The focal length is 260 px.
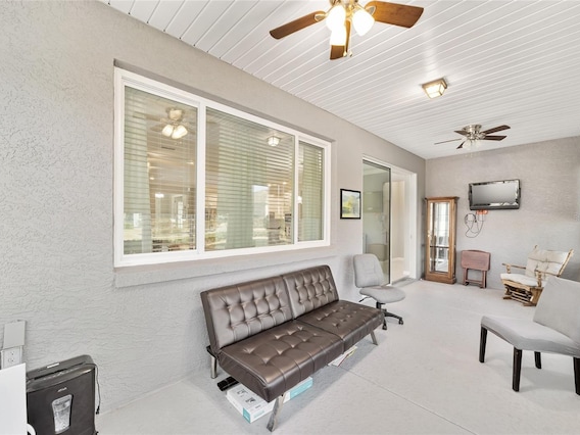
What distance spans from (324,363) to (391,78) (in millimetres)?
2789

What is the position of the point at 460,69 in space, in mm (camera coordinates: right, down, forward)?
(1632, -1422, 2547)

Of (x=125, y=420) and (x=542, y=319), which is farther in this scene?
(x=542, y=319)

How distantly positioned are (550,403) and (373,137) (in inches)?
151

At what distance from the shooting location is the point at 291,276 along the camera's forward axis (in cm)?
283

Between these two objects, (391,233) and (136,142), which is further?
(391,233)

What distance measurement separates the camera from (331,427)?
5.72 feet

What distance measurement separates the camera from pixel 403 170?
18.5ft

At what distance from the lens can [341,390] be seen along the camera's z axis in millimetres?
2122

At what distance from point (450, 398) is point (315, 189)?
2.58m

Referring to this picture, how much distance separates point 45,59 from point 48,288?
1.42 metres

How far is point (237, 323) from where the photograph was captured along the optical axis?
2.19 metres

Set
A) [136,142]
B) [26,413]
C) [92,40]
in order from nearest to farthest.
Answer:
1. [26,413]
2. [92,40]
3. [136,142]

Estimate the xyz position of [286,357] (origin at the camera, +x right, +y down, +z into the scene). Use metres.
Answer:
(-0.03, 1.03, 1.89)

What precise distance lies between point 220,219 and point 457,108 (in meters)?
3.34

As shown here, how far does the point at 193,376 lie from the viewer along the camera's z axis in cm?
222

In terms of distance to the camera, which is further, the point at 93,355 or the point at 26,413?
the point at 93,355

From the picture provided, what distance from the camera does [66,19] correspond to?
1.62 metres

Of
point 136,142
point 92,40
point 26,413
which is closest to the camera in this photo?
point 26,413

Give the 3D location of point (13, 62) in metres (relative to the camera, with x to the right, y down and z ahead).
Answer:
(-1.61, -0.90, 1.46)

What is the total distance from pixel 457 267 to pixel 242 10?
6346 millimetres

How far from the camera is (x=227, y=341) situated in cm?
206

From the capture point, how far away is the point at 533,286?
169 inches
